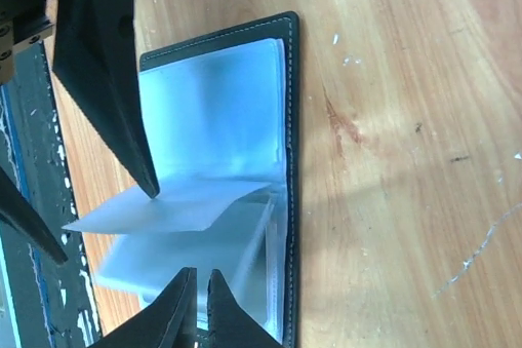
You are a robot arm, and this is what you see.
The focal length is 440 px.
Q: The card holder seen at <219, 80> sideways from the fingers: how far (cm)? Just the number. Count left as positive.
A: -0.7
Q: How much more must the gripper move forward for its fingers to be level with the card holder seen at <219, 80> (cm)? Just the number.
A: 10.5
